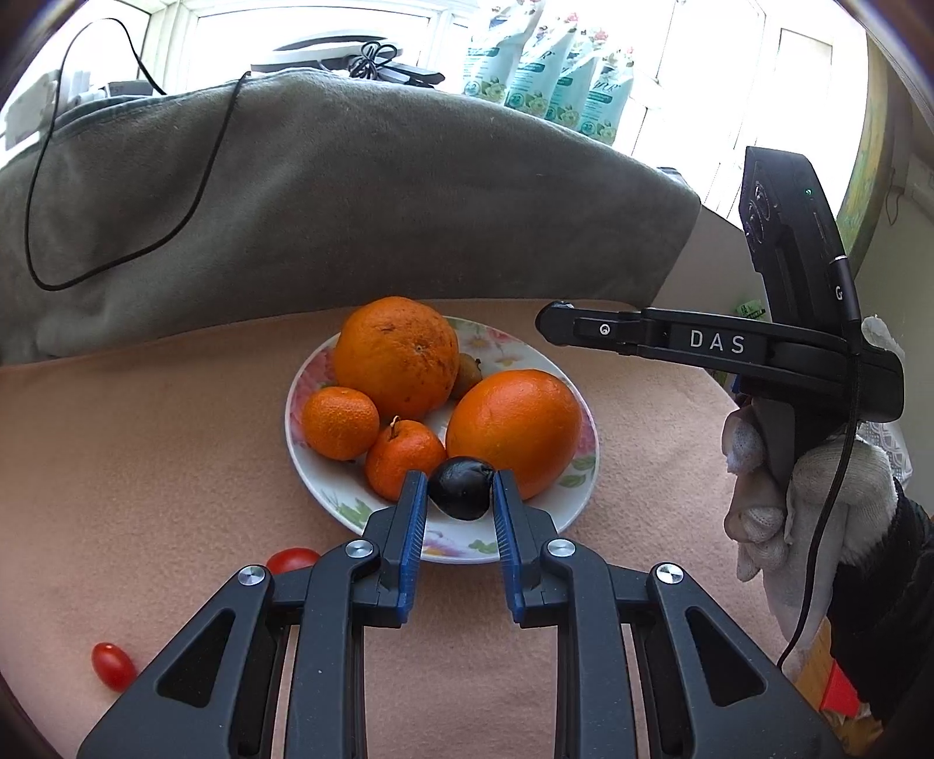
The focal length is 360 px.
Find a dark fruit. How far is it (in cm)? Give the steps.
Location: (459, 486)
Edge pixels: (455, 517), (464, 456)
Apparent size = sqrt((464 - 455)^2 + (517 - 456)^2) = 62 px
Real size ≈ 2.2 cm
Depth = focal length * real size / apparent size = 360 * 2.2 / 62 = 12.8 cm
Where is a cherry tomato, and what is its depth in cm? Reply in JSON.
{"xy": [290, 560], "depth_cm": 12.3}
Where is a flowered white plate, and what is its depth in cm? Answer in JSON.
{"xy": [338, 486], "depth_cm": 15.6}
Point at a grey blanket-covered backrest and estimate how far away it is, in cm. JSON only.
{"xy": [348, 191], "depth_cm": 19.6}
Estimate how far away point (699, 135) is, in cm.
106.1
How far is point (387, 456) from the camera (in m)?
0.162
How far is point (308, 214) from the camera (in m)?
0.193
